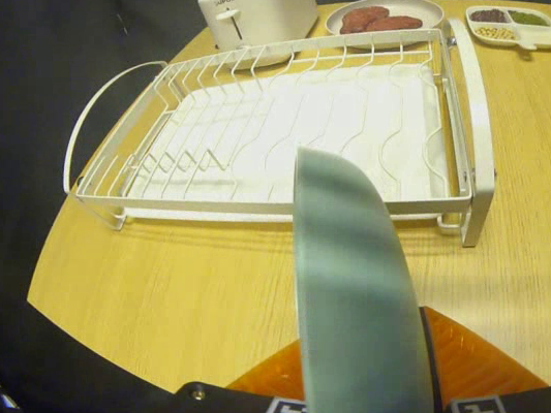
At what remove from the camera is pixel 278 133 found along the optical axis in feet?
1.213

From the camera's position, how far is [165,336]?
0.264m

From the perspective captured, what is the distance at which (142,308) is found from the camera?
29.3cm

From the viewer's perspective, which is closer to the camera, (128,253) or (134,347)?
(134,347)

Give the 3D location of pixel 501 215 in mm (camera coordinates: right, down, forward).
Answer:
(168, 10, 213)

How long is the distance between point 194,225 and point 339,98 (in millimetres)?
229

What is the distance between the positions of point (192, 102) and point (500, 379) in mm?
511

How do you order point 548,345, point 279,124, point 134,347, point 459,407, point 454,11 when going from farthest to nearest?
1. point 454,11
2. point 279,124
3. point 134,347
4. point 548,345
5. point 459,407

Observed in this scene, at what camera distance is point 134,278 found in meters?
0.320

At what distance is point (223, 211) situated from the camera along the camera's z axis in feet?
0.851

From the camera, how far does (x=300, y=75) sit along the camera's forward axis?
1.413 ft

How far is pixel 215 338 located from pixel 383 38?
380 millimetres

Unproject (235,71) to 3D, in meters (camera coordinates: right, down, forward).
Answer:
(-0.078, -0.239, 0.503)

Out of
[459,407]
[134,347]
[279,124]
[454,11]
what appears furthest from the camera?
[454,11]

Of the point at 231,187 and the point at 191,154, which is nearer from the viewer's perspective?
the point at 231,187

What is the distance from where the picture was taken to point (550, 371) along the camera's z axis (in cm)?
13.2

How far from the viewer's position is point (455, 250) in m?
0.214

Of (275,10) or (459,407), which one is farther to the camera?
(275,10)

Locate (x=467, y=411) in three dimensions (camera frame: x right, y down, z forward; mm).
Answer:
(38, 57, 56)

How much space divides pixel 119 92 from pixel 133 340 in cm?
86.6

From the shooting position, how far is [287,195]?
0.308m

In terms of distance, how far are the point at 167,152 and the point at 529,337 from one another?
44.0 centimetres

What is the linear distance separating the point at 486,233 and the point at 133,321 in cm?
31.9
